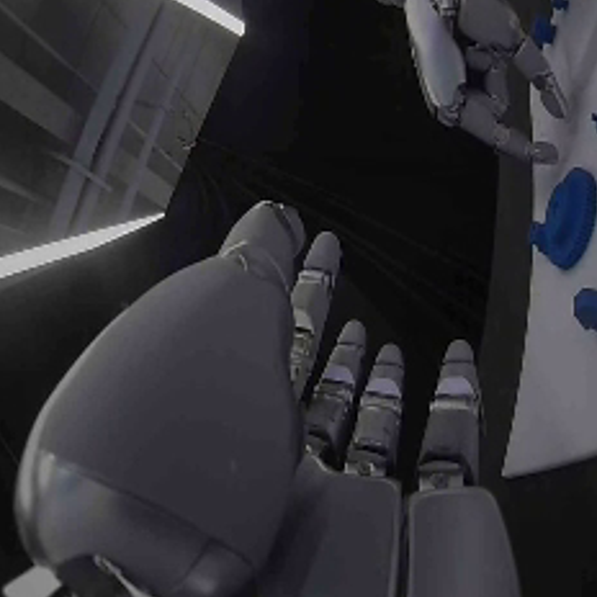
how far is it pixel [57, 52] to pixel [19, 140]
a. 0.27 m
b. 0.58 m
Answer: b
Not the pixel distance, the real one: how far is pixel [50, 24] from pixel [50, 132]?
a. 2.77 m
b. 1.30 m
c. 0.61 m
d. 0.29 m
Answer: c
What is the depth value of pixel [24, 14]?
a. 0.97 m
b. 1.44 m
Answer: b
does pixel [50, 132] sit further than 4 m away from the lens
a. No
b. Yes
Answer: a
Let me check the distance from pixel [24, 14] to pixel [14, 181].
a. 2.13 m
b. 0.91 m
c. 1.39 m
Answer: b
